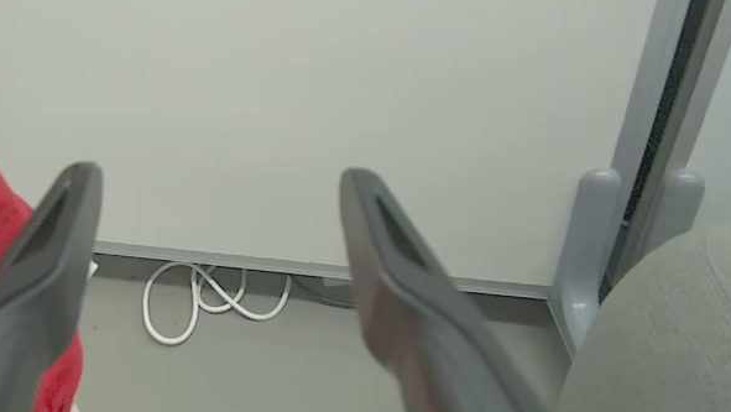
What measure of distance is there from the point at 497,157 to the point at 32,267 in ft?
2.13

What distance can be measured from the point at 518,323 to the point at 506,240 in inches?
5.80

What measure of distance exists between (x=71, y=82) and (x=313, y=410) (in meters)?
0.46

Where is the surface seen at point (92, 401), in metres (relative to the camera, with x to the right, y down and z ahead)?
(-0.305, 0.223, 0.649)

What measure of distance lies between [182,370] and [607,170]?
520 mm

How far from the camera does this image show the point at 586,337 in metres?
0.51

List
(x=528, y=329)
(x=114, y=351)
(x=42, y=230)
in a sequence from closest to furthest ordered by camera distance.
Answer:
(x=42, y=230), (x=114, y=351), (x=528, y=329)

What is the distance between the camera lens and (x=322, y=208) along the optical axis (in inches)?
28.63

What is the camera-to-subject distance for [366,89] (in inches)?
25.50

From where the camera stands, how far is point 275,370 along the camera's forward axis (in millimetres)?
726

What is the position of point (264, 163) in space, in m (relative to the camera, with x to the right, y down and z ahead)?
(-0.118, -0.048, 0.696)

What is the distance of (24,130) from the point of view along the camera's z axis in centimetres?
67.2

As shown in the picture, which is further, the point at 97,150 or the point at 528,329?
the point at 528,329

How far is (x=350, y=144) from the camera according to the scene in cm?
68.2

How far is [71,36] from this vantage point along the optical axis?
0.61 metres

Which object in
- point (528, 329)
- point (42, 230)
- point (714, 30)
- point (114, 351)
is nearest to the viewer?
point (42, 230)

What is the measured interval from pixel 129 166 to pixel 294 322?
29.3 centimetres

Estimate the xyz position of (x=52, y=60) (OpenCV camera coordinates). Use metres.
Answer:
(-0.354, -0.165, 0.624)

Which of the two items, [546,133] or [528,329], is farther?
[528,329]

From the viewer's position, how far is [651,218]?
2.410 feet

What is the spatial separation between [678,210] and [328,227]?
0.37 metres

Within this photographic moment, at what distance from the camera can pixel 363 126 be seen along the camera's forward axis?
2.205 feet

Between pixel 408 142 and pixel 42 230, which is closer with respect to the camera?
pixel 42 230
